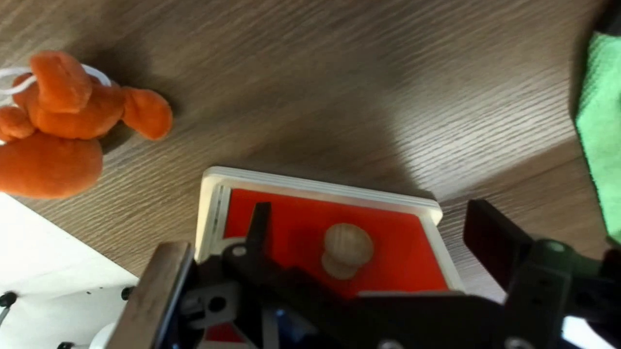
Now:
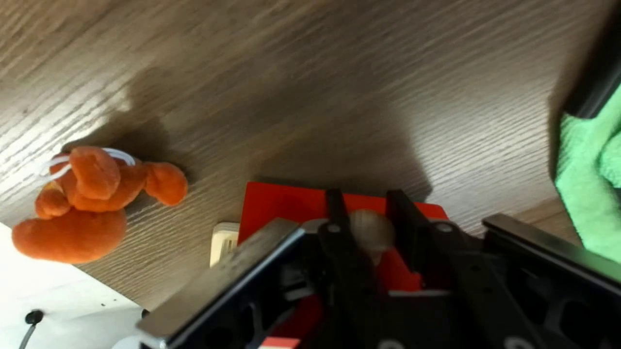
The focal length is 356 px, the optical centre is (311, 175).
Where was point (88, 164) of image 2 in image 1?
[51, 64]
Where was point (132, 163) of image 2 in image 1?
[107, 83]
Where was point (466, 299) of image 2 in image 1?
on the gripper
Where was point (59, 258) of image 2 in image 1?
[21, 189]
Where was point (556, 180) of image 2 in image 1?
[577, 117]
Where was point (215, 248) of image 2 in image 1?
[204, 197]
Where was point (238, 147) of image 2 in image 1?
[230, 72]
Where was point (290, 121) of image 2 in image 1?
[289, 39]
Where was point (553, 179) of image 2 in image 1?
[574, 117]
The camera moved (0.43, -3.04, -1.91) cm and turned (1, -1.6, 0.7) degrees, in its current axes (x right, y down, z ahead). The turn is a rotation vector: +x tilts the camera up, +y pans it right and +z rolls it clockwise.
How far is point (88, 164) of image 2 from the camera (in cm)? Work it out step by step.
In image 1: (51, 64)
Lens distortion: small
With the camera's turn undone = (51, 64) rotated by (-1, 1.6, -0.7) degrees = (66, 76)
Parallax in y = 76 − 164 = -88 px
Pixels from centre = 76 − 175 = -99 px
Depth = (focal length × move down − pixels from centre × move ahead) ÷ parallax = (356 × (-3.04) − (-99) × (-1.91)) ÷ (-88) = (-1082.24 − 189.09) ÷ (-88) = -1271.33 ÷ (-88) = 14.4 cm
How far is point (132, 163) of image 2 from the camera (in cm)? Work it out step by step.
In image 1: (107, 83)
Lens distortion: small
With the camera's turn undone = (107, 83) rotated by (-1, 1.6, -0.7) degrees = (120, 93)
Parallax in y = 93 − 163 = -70 px
Pixels from centre = 93 − 175 = -82 px
Depth = (focal length × move down − pixels from centre × move ahead) ÷ parallax = (356 × (-3.04) − (-82) × (-1.91)) ÷ (-70) = (-1082.24 − 156.62) ÷ (-70) = -1238.86 ÷ (-70) = 17.7 cm
